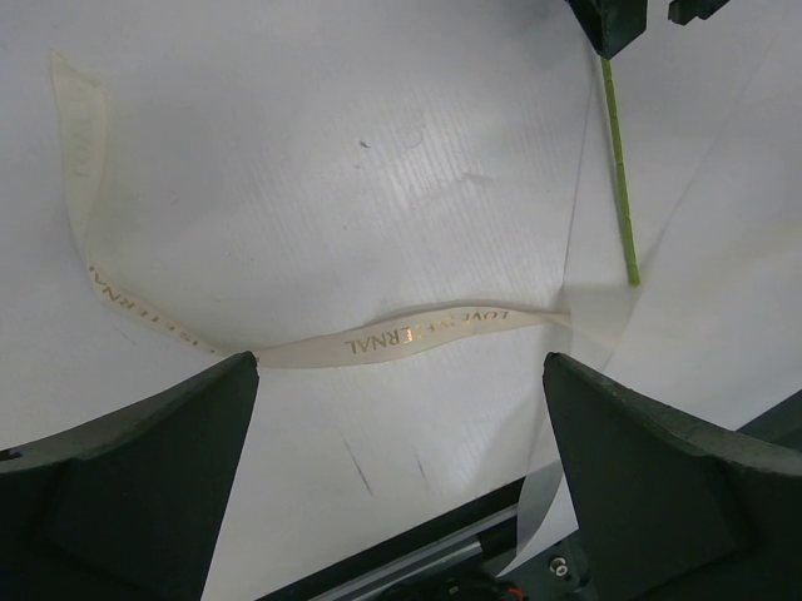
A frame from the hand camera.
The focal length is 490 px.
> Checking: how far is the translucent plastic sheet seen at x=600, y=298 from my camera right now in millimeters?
350mm
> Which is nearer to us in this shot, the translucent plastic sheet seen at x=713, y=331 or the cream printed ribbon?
The cream printed ribbon
